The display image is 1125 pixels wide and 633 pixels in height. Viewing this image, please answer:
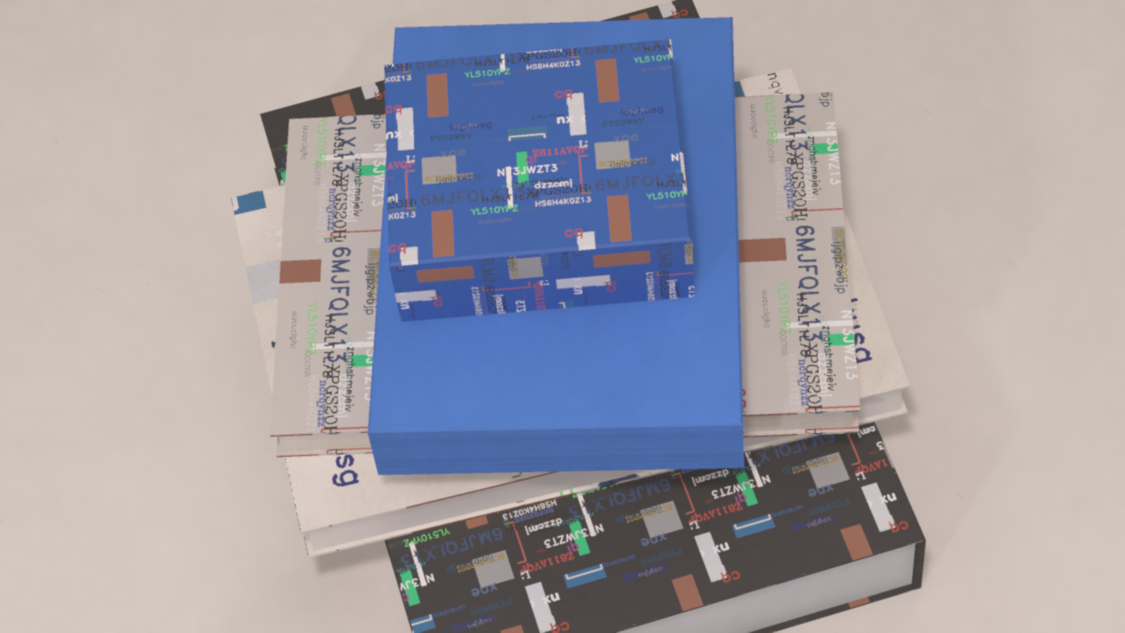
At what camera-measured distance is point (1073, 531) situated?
0.82 metres

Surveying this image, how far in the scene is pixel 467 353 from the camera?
0.77 meters

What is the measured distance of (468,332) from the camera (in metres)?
0.77

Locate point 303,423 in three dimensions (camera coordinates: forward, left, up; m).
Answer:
(0.785, 0.078, -0.032)

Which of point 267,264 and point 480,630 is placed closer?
point 480,630

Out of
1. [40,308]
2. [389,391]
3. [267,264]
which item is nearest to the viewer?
[389,391]

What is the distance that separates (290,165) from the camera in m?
0.84

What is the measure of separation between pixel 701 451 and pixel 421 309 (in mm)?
92

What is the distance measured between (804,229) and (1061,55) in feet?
0.53

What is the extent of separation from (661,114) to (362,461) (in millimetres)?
139

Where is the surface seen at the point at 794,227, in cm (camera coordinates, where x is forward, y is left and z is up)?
(81.3, -7.2, 2.8)

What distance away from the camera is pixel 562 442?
0.76m

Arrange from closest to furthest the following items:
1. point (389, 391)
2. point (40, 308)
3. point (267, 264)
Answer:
point (389, 391), point (267, 264), point (40, 308)

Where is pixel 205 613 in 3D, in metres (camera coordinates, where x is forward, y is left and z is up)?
(0.821, 0.112, -0.093)

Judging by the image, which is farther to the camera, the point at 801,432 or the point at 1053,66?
the point at 1053,66

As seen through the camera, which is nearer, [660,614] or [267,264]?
[660,614]

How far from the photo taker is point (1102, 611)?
0.80m

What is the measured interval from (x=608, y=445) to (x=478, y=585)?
0.07 metres

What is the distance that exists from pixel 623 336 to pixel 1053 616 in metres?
0.16

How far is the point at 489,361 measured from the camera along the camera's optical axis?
763 millimetres

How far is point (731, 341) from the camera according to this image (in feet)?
2.50

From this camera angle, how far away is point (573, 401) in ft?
2.47

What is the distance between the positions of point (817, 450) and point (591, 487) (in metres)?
0.07
